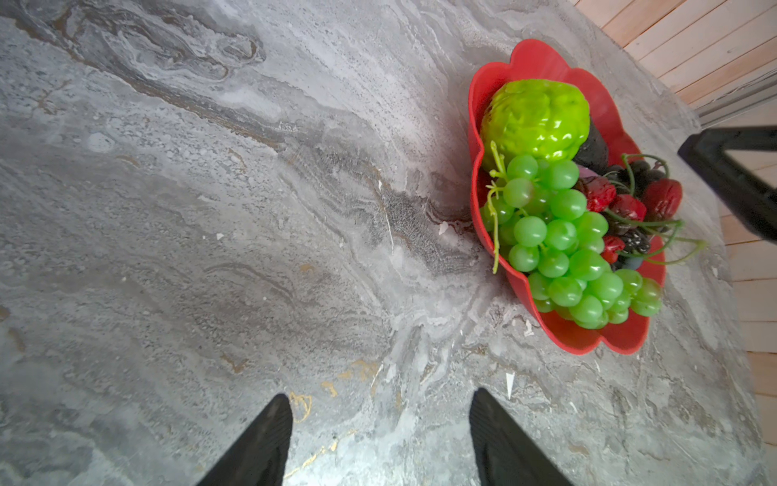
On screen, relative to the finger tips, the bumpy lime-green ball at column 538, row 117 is higher.
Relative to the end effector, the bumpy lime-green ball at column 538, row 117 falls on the right.
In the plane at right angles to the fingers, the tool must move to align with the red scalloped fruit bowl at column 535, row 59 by 139 mm right and 121 mm up.
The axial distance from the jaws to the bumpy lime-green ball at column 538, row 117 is 144 mm.
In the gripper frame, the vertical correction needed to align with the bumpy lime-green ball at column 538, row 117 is 80 mm up.
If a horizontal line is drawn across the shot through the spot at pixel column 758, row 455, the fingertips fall above it.
